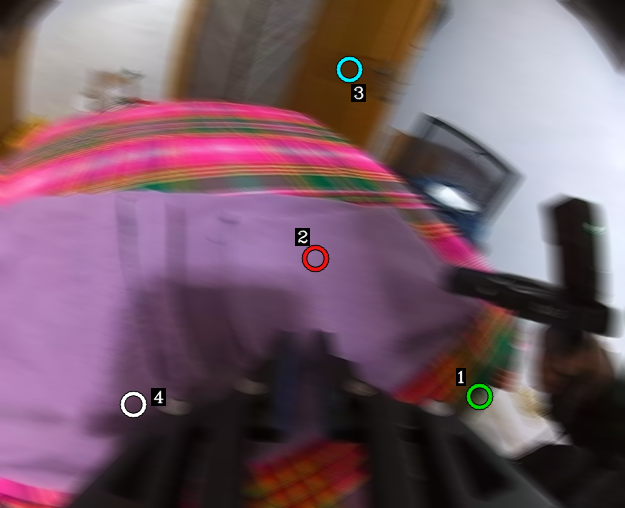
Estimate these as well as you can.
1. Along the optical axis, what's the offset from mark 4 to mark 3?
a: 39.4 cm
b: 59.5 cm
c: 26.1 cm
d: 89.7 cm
d
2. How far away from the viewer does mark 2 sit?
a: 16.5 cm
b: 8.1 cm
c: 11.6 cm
a
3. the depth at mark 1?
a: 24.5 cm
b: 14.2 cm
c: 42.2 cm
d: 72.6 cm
b
